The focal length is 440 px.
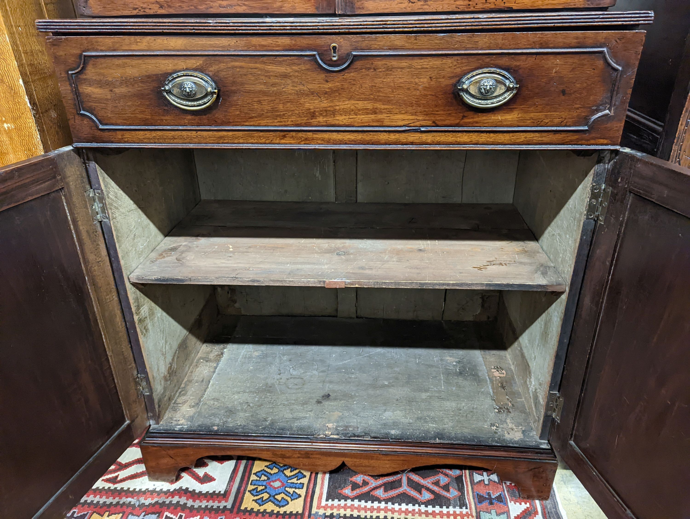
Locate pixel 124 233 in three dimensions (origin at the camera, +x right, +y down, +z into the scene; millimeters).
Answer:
(-527, -63, 1042)

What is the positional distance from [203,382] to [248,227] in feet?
1.71

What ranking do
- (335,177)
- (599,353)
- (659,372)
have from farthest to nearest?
1. (335,177)
2. (599,353)
3. (659,372)

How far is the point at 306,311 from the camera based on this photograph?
1730mm

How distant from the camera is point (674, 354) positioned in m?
0.73

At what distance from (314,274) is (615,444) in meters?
0.73

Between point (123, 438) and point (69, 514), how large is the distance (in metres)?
0.33

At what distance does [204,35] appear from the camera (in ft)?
2.62

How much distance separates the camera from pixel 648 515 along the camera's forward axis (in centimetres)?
82

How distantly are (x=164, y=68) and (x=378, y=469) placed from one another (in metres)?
1.10

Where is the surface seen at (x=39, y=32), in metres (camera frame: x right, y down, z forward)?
(-0.69, -0.51, 0.98)

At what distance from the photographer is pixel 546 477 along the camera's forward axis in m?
1.16

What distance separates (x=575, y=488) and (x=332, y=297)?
97 cm

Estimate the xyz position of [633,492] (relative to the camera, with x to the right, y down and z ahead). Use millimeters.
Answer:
(562, 454, 851)

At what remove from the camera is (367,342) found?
1.58 m

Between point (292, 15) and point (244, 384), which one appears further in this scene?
point (244, 384)

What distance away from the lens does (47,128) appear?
1.02 metres

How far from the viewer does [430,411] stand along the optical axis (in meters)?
1.27

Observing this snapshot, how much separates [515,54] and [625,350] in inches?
23.5

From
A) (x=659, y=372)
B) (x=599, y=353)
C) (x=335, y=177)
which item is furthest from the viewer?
(x=335, y=177)

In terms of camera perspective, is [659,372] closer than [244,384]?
Yes

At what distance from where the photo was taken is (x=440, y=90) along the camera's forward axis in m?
0.82

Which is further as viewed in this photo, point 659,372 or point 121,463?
point 121,463
